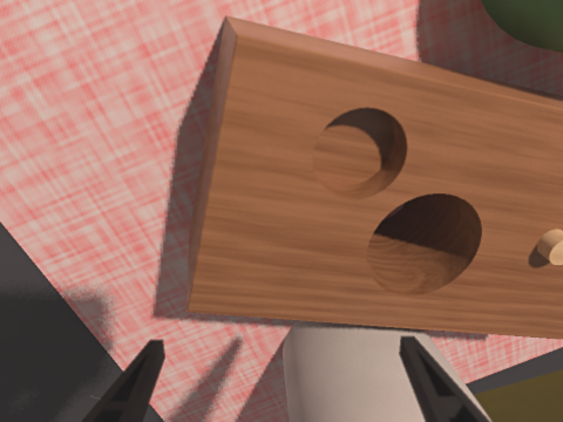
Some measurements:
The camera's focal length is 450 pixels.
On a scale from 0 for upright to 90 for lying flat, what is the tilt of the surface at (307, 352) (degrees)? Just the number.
5
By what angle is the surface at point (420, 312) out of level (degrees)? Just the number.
0
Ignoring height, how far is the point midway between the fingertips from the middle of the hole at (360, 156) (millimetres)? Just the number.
46
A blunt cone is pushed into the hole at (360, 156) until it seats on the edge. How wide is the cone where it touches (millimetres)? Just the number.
31
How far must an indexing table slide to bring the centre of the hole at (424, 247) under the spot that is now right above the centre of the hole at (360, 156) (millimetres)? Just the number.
46
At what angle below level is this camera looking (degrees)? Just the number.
60
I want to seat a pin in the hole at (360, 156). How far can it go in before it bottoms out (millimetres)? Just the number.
11
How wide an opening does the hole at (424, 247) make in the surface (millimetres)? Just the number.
43
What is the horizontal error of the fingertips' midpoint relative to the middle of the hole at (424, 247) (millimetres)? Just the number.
59
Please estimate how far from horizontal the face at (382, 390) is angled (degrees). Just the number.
87
